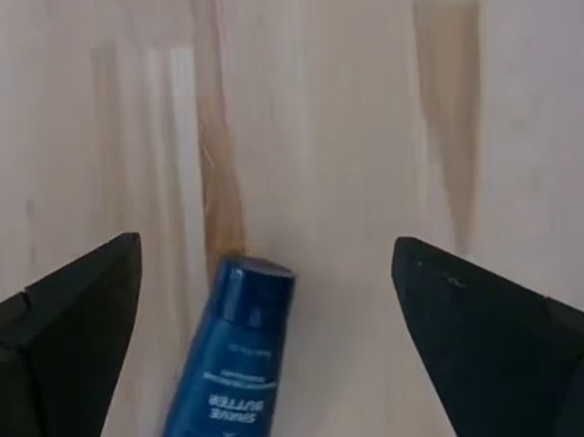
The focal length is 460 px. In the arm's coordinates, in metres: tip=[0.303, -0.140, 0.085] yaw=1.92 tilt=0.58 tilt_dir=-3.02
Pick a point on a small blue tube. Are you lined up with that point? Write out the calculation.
Small blue tube: at (234, 349)
Where the gripper would land: (235, 271)
Error right in the picture ≈ -0.001 m
Error up in the picture ≈ -0.025 m
Picture right, in the arm's axes = (cos(yaw), sin(yaw)) = (cos(1.92), sin(1.92)) = (-0.342, 0.940)
Picture up, in the arm's axes = (-sin(yaw), cos(yaw)) = (-0.940, -0.342)
Move = error right · picture right + error up · picture up = -0.001 · (-0.342, 0.940) + (-0.025) · (-0.940, -0.342) = (0.024, 0.008) m
New position = tip + move = (0.303, -0.140) + (0.024, 0.008) = (0.327, -0.132) m
Length of the move = √(0.024² + 0.008²) = 0.025 m
Lined up (within 0.02 m)? 0.025 ≥ 0.02, so no
